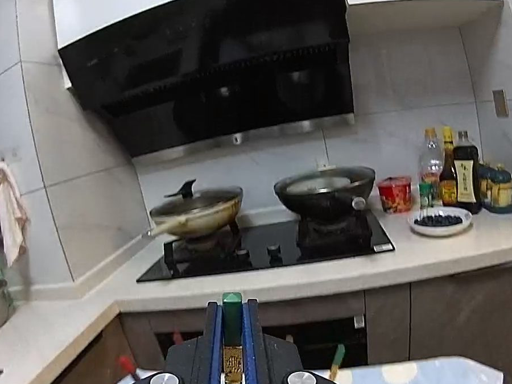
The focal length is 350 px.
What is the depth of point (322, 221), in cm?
106.9
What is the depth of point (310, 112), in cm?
118.5
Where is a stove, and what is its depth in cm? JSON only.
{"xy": [296, 240], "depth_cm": 110.8}
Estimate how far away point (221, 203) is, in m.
1.079
